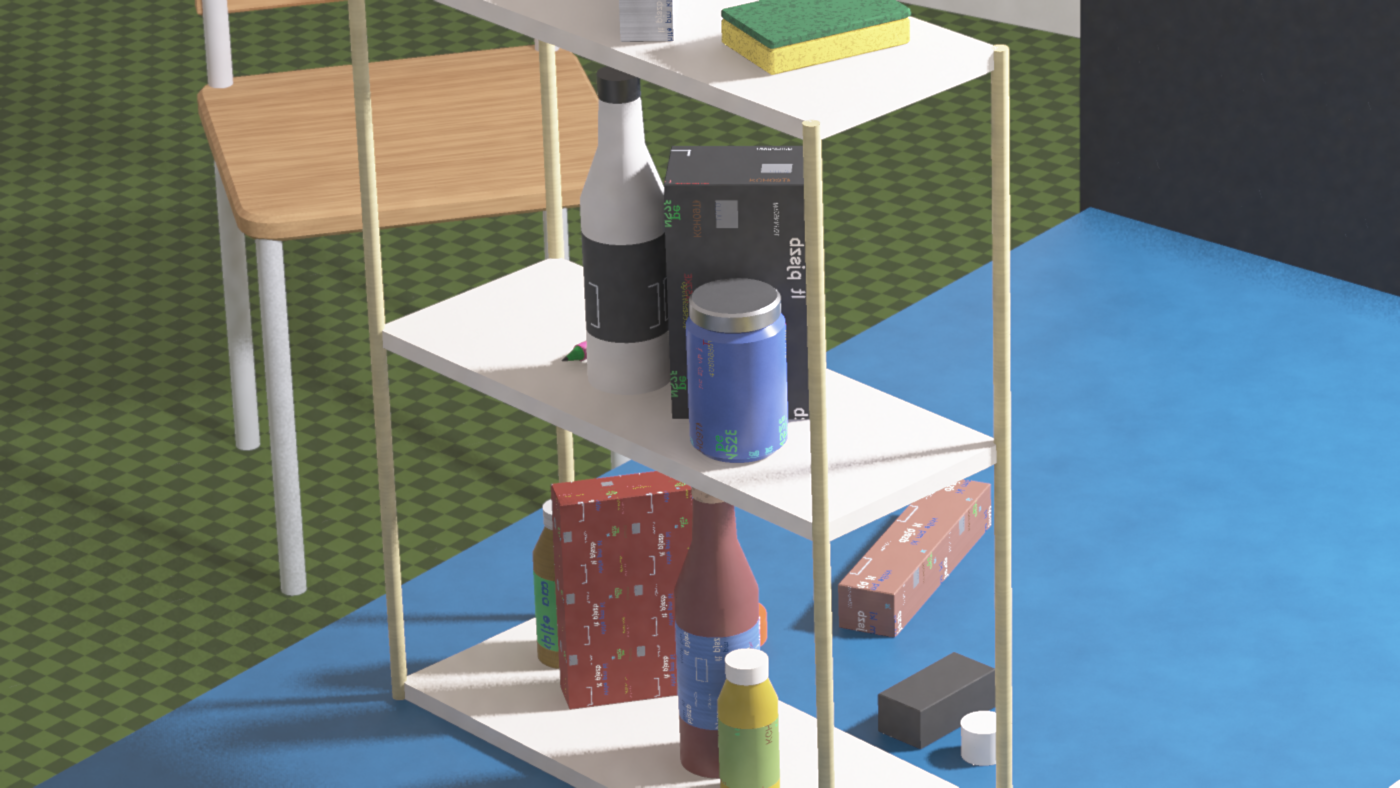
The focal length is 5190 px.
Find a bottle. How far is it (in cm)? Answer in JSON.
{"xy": [624, 249], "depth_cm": 358.7}
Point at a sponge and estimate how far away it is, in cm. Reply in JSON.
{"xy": [812, 30], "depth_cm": 339.7}
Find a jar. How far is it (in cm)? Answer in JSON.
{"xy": [736, 370], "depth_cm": 349.7}
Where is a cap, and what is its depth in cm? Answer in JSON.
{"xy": [979, 738], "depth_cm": 375.1}
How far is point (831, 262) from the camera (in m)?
6.554
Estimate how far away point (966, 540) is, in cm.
405.4
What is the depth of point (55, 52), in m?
7.283
